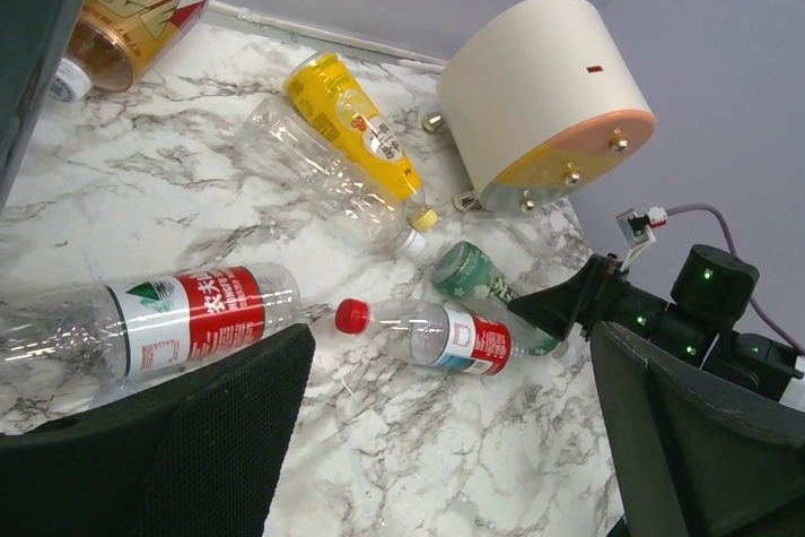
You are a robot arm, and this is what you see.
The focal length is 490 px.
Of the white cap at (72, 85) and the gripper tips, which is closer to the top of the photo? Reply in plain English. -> The white cap at (72, 85) is nearer the top of the photo than the gripper tips.
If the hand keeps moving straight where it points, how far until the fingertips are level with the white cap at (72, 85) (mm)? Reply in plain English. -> Close to 251 mm.
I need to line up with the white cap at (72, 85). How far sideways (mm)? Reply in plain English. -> That's 283 mm left.
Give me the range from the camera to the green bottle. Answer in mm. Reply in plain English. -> Somewhere near 567 mm.
